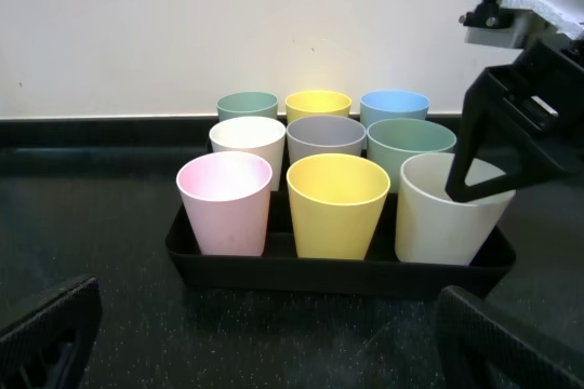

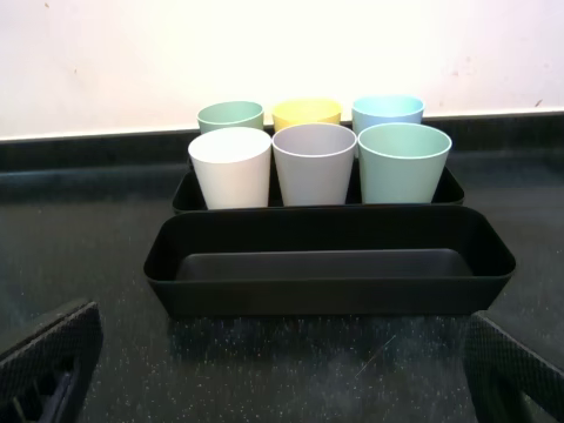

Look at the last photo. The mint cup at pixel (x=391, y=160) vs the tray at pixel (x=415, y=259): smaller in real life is the mint cup.
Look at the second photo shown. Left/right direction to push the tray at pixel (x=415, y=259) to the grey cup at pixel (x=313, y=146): left.
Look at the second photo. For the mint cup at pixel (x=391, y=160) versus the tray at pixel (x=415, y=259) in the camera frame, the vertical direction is up.
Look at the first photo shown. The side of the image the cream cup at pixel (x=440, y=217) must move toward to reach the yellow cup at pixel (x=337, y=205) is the left.
